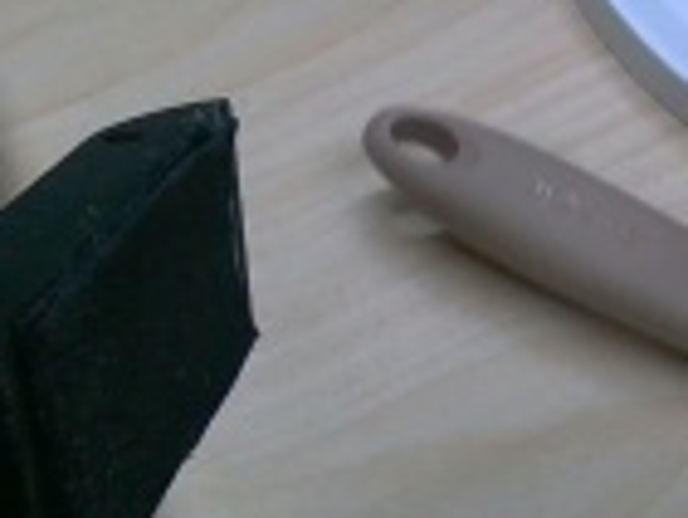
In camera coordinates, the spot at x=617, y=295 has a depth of 19.4 centimeters.
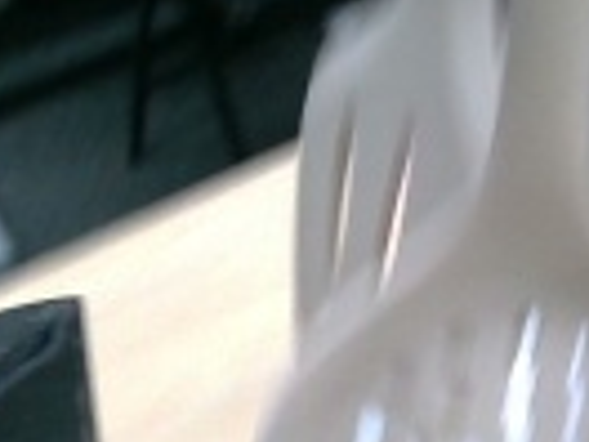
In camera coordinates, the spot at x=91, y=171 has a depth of 165.9 centimeters.
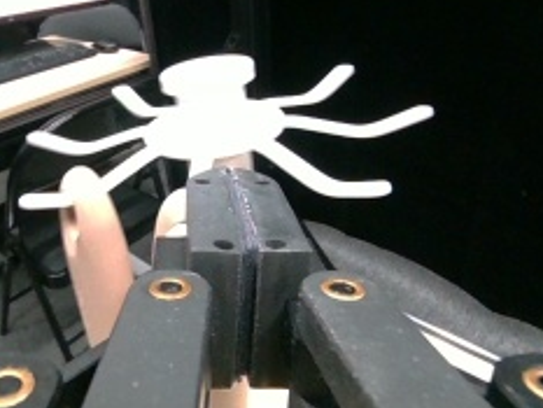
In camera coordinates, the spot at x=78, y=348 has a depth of 143.3 centimeters.
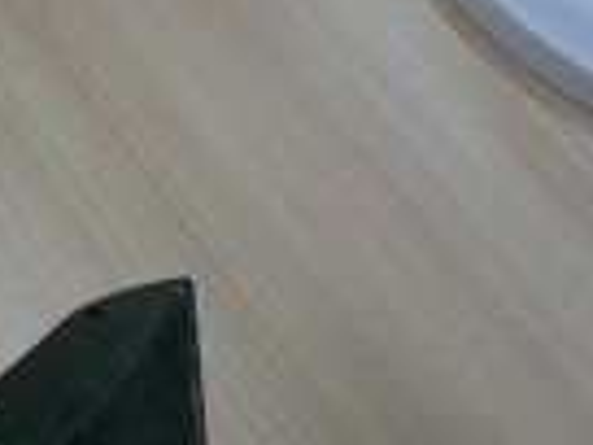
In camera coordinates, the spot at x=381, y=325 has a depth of 18.2 centimeters.
